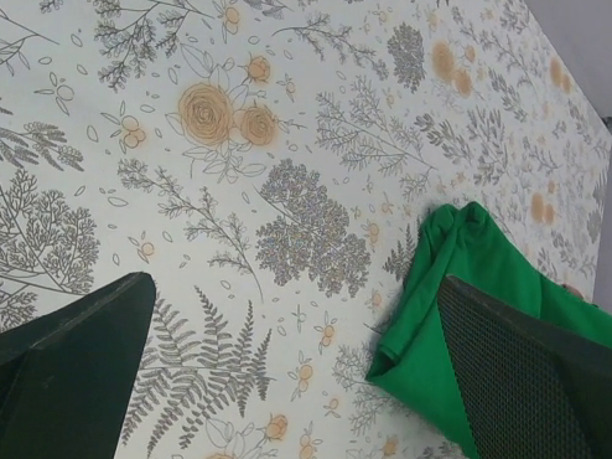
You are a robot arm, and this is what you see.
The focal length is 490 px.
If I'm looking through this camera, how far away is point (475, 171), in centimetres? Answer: Approximately 53.0 cm.
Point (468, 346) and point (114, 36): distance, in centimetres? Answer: roughly 24.7 cm
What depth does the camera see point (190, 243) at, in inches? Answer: Its depth is about 11.7 in.
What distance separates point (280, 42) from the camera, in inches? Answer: I'd say 13.7 in.
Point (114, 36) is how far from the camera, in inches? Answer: Around 10.5 in.
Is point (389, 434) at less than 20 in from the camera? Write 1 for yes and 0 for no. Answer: 1
